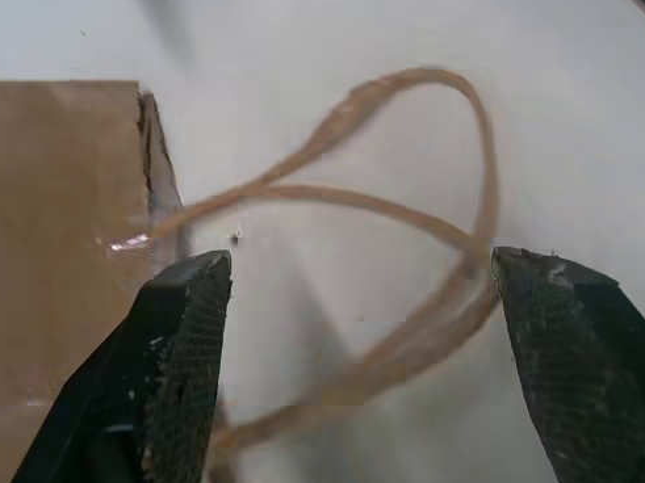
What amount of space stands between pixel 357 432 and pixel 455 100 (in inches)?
3.45

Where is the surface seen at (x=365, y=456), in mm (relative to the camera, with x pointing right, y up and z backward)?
(10, -49, -120)

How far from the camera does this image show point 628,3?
123mm

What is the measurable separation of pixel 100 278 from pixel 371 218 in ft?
0.24

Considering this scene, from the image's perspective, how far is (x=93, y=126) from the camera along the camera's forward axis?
0.512 feet

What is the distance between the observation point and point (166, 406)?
66 millimetres

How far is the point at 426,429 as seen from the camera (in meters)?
0.12

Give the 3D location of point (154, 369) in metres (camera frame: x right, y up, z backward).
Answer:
(-0.021, -0.016, -0.066)

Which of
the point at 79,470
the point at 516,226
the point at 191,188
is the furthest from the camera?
the point at 191,188

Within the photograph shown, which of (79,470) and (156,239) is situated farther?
(156,239)

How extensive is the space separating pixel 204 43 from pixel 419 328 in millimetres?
131

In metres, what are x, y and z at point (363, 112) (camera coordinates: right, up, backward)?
(0.012, 0.037, -0.148)

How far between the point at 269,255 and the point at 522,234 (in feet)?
0.23

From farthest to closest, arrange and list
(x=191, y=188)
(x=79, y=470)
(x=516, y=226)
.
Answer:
(x=191, y=188) > (x=516, y=226) > (x=79, y=470)

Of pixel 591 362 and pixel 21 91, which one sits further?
pixel 21 91

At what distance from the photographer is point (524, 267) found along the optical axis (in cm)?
9.1

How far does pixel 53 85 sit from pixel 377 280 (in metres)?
0.12

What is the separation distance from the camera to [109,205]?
148 millimetres

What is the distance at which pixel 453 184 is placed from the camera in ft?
0.43

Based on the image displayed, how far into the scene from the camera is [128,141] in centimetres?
15.5

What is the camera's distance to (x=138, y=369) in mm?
66

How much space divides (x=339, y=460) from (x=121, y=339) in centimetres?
7.1

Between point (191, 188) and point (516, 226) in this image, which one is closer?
point (516, 226)
